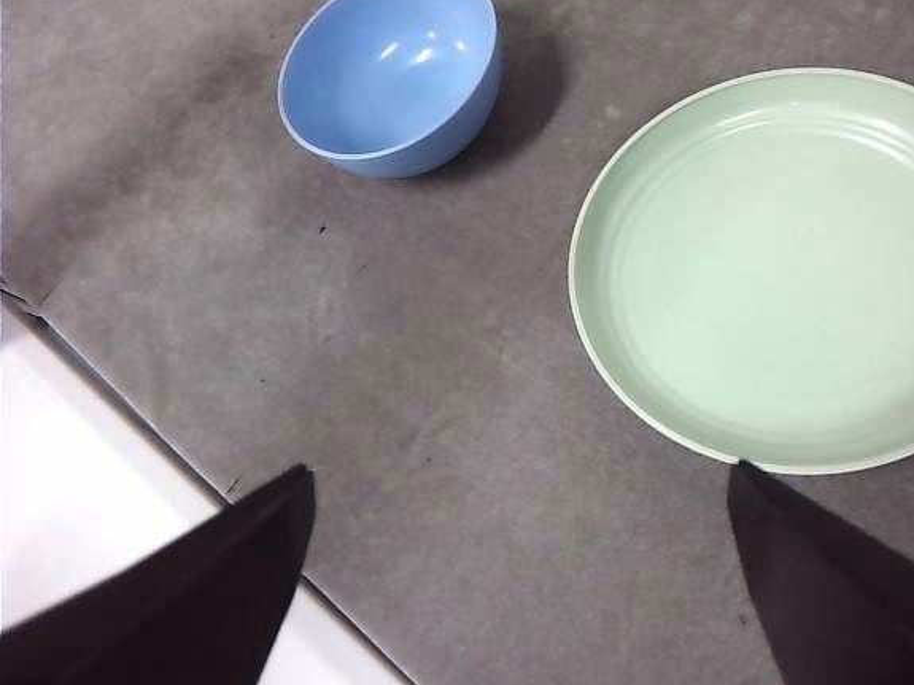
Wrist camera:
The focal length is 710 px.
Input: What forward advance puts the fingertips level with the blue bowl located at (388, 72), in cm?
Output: Approximately 38.6 centimeters.
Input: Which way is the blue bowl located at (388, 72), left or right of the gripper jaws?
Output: For the blue bowl located at (388, 72), it's left.
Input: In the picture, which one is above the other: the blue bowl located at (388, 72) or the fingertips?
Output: The blue bowl located at (388, 72) appears above the fingertips in the picture.
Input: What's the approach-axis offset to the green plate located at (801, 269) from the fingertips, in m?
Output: Still 0.221 meters.
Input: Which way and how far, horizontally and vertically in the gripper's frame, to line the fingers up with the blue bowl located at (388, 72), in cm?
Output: The in-plane displacement from the gripper axis to the blue bowl located at (388, 72) amounts to 8.6 centimeters to the left and 5.0 centimeters up.
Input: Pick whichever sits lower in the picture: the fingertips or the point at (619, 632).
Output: In the picture, the point at (619, 632) appears lower than the fingertips.
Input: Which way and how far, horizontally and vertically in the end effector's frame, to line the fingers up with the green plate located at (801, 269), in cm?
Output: Move the gripper 13.2 centimeters to the right and 3.1 centimeters down.
